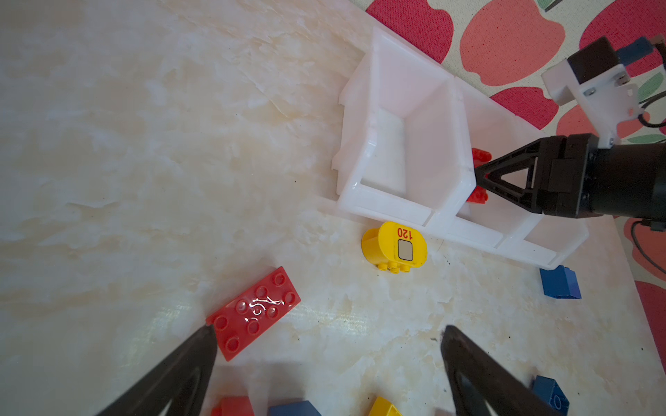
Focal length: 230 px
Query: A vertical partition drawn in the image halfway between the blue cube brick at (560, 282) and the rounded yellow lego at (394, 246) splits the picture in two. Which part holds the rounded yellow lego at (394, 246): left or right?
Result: Left
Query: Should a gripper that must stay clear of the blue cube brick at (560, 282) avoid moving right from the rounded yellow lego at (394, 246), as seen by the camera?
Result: Yes
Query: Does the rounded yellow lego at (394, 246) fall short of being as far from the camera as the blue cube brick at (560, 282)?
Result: Yes
